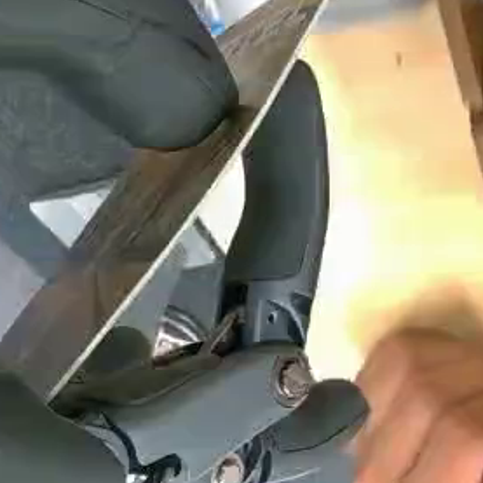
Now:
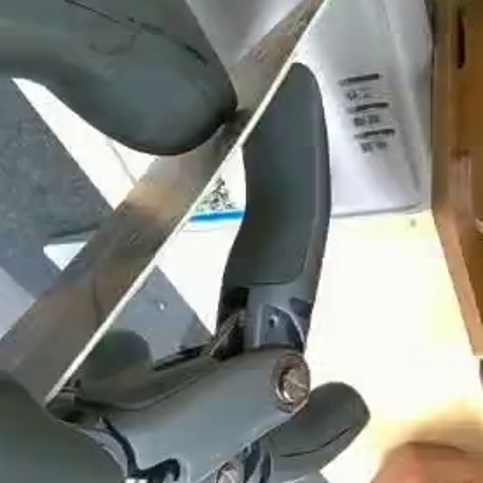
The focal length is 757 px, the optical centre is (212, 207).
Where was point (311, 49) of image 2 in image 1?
out of view
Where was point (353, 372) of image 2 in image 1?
[339, 242]
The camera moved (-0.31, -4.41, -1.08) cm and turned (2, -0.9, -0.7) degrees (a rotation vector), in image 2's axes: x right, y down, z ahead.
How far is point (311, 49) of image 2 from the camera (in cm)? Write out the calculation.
In image 1: out of view, so can't triangulate
Estimated depth ≈ 17.0 cm
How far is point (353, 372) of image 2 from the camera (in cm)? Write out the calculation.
In image 1: (339, 242)
Lens distortion: small
Corrected for the turn = (339, 242) rotated by (-2, 0.9, 0.7) degrees = (351, 270)
Shift in y = 270 − 372 = -102 px
Pixels from centre = 270 − 207 = 63 px
Depth = (focal length × move down − pixels from centre × move ahead) ÷ shift = (757 × (-4.41) − 63 × (-1.08)) ÷ (-102) = (-3338.37 − (-68.04)) ÷ (-102) = -3270.33 ÷ (-102) = 32.1 cm
